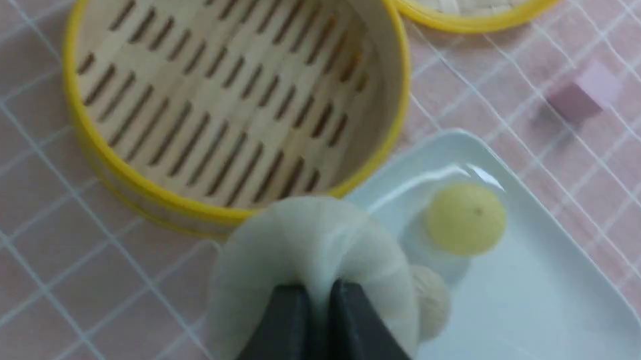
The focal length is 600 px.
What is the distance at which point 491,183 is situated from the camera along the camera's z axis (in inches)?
18.35

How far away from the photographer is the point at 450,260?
0.444 m

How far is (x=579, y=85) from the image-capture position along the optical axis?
1.603ft

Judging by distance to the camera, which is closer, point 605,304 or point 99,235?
point 99,235

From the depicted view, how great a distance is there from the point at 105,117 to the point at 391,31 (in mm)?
202

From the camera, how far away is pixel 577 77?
493 millimetres

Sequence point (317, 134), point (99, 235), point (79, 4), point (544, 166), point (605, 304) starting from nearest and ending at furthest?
point (79, 4), point (99, 235), point (317, 134), point (605, 304), point (544, 166)

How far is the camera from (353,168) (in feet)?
1.361

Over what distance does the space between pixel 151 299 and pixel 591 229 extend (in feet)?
1.137

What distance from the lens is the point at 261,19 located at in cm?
43.0

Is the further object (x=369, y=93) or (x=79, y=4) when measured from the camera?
(x=369, y=93)

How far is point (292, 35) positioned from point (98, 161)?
6.59 inches

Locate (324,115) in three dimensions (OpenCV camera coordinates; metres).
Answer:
(0.003, -0.046, 0.426)

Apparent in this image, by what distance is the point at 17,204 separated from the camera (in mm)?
366

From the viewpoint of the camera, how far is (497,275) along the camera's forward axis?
1.487ft

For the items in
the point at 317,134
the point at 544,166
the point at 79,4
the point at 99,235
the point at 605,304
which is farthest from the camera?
the point at 544,166

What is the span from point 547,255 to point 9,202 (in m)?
0.382

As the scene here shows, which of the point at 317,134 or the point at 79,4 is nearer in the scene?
the point at 79,4

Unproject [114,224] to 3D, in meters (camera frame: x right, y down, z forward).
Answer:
(-0.132, 0.029, 0.381)

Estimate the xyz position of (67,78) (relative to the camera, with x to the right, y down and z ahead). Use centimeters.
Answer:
(-14.3, -5.8, 33.5)

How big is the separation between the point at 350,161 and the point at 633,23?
1.108 ft

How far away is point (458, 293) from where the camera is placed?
439mm

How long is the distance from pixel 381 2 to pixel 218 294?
336 millimetres
